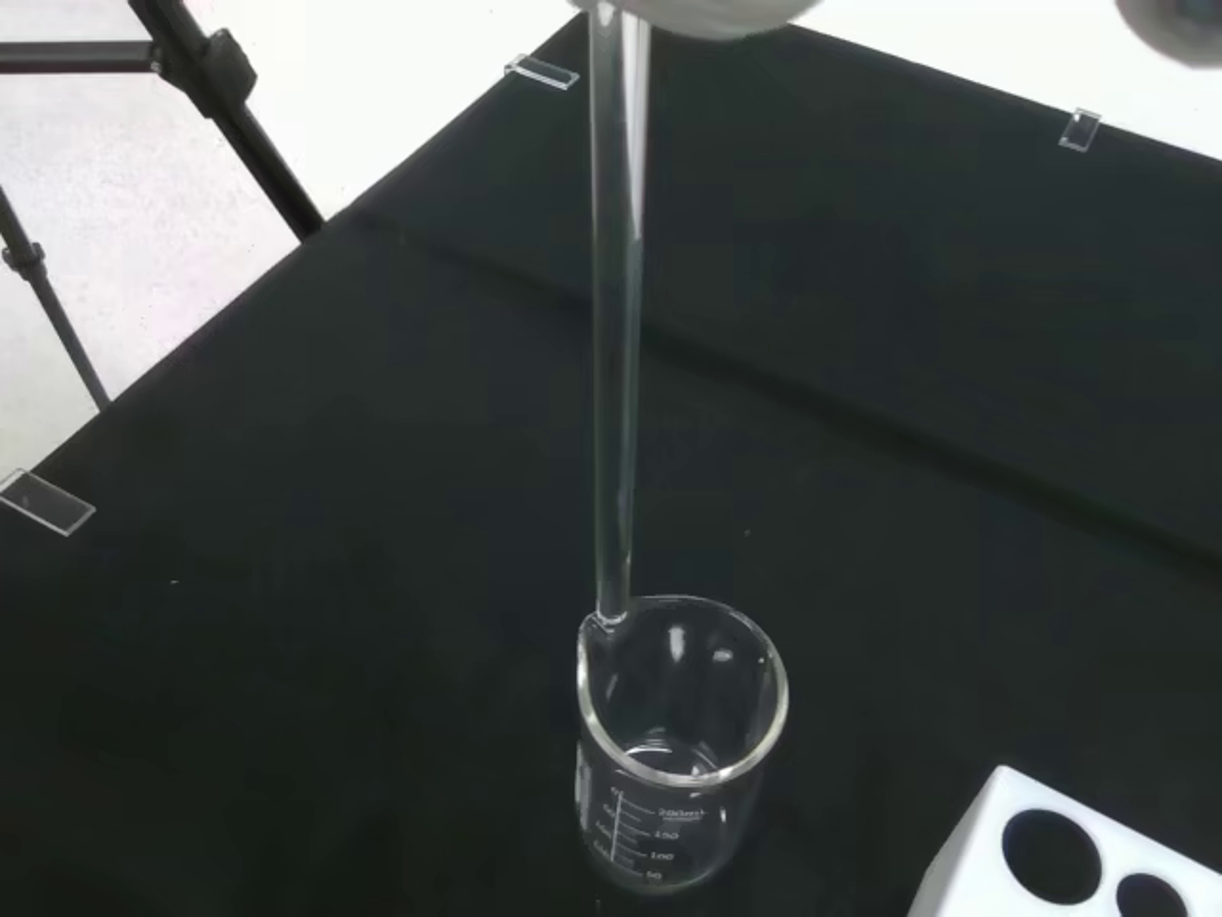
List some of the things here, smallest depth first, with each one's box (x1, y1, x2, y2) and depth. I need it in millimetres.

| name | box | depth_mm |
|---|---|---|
| white rack with holes | [909, 766, 1222, 917] | 359 |
| clear glass beaker | [577, 596, 789, 894] | 425 |
| black tripod | [0, 0, 323, 409] | 632 |

